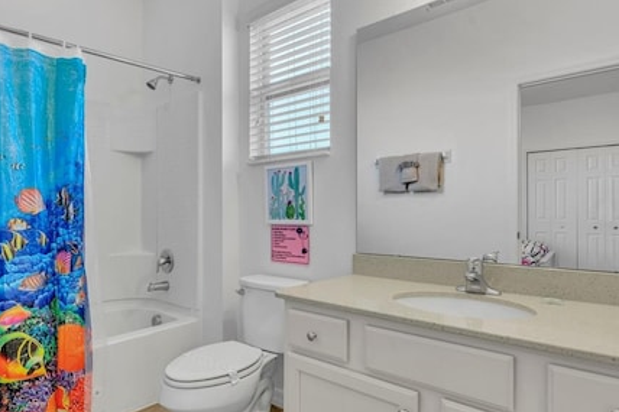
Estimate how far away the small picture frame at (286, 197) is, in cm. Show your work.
Opposite edges: (289, 164), (289, 223)
Real size ≈ 31.9 cm
Apparent size = 223 - 164 = 59 px
Focal length ≈ 380 px
Depth = focal length × real size / apparent size = 380 × 31.9 / 59 = 205.5 cm
